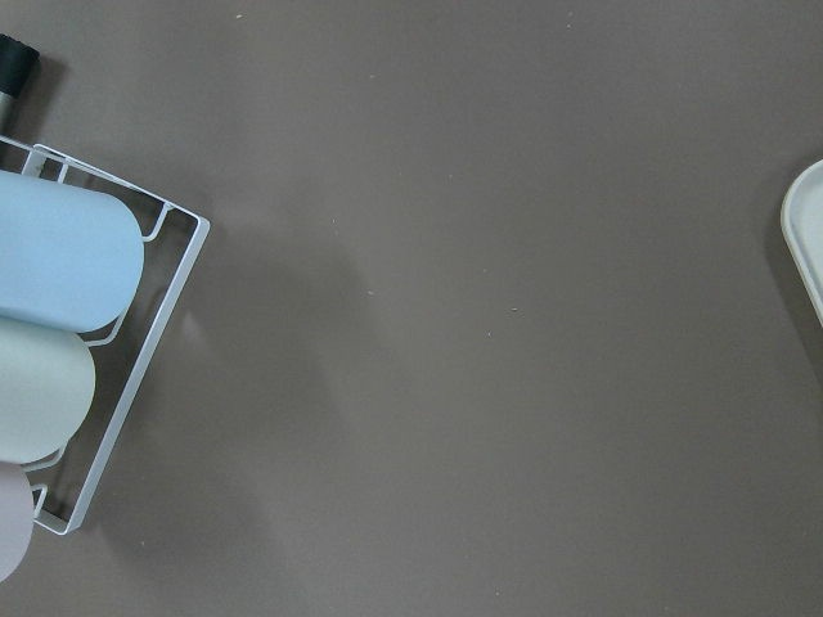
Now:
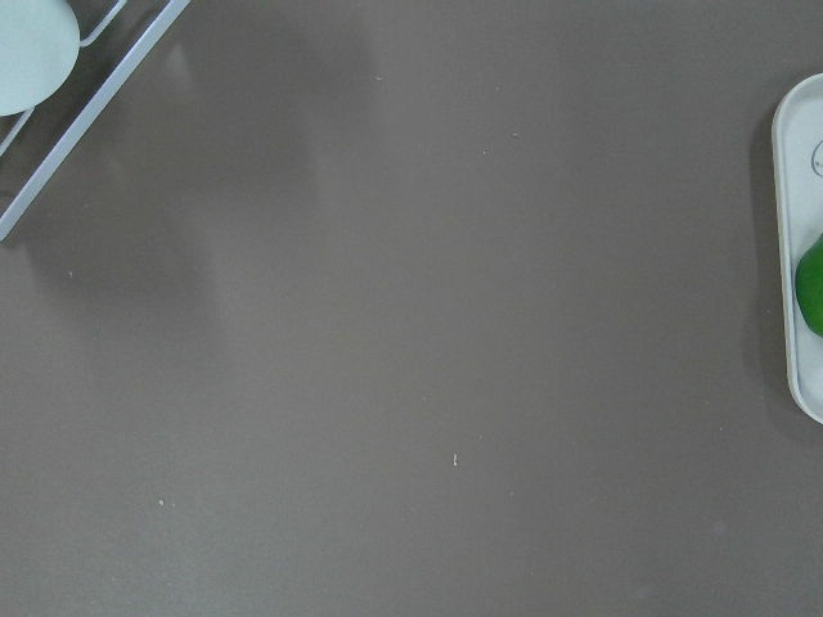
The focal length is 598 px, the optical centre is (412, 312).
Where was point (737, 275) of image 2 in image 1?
[796, 388]
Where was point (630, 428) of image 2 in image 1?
[727, 580]
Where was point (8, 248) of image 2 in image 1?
[86, 531]
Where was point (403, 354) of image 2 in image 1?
[463, 552]
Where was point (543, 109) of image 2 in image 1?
[536, 276]
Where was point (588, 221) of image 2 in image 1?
[615, 373]
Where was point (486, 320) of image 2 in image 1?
[538, 499]
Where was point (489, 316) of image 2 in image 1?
[540, 494]
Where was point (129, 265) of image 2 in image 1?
[190, 523]
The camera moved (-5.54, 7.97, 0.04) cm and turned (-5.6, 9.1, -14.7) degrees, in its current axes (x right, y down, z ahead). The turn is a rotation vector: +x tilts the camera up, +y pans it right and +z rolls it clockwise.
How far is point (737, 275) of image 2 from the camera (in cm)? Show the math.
Same point in image 1: (796, 388)
Lens distortion: small
Corrected for the turn = (796, 388) rotated by (5.6, -9.1, 14.7) degrees = (649, 401)
Shift in y = 401 - 275 = 126 px
Pixels from centre = 401 - 312 = 89 px
Depth = (focal length * move down - pixels from centre * move ahead) / shift = (598 * 7.97 - 89 * 0.04) / 126 = (4766.06 - 3.56) / 126 = 4762.5 / 126 = 37.8 cm
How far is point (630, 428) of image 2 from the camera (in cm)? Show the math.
Same point in image 1: (727, 580)
Lens distortion: small
Corrected for the turn = (727, 580) rotated by (5.6, -9.1, 14.7) degrees = (543, 552)
Shift in y = 552 - 428 = 124 px
Pixels from centre = 552 - 312 = 240 px
Depth = (focal length * move down - pixels from centre * move ahead) / shift = (598 * 7.97 - 240 * 0.04) / 124 = (4766.06 - 9.6) / 124 = 4756.46 / 124 = 38.4 cm
